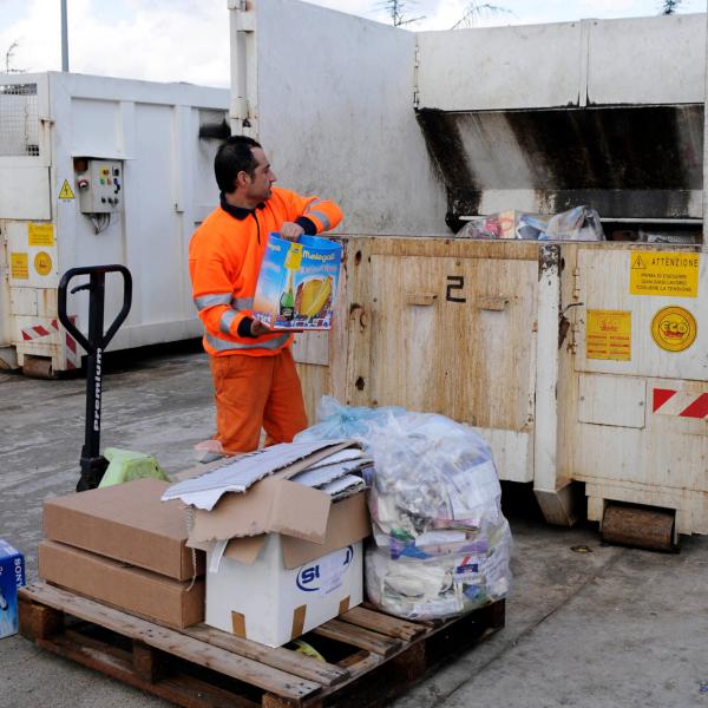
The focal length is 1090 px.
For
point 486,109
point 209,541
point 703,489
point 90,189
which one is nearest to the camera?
point 209,541

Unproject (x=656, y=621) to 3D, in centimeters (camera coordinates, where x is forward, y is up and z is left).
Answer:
(354, -87, -99)

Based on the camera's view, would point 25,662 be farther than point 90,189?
No

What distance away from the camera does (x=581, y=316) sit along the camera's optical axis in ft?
13.4

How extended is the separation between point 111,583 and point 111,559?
0.28 ft

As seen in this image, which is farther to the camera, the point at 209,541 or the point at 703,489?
the point at 703,489

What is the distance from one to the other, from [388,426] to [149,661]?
3.25ft

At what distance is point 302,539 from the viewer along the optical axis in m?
2.93

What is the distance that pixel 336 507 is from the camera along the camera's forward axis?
3059mm

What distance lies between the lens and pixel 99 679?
10.7 ft

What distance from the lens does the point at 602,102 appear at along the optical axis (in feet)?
17.7

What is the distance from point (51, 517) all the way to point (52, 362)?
185 inches

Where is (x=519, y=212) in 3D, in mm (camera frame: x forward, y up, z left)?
(5020, 652, -766)

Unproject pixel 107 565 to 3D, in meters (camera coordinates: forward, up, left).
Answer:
(3.25, -0.63, 0.74)

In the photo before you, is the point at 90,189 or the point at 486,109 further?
the point at 90,189

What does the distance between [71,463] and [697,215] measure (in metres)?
3.43

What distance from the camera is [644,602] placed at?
370 centimetres

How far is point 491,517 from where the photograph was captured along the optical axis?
10.4 ft

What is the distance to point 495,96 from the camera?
5617mm

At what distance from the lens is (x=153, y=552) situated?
10.2 ft

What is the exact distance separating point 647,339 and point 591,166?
1936 mm

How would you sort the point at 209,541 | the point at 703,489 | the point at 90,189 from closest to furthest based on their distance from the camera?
the point at 209,541 → the point at 703,489 → the point at 90,189

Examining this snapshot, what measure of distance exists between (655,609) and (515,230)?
6.13 feet
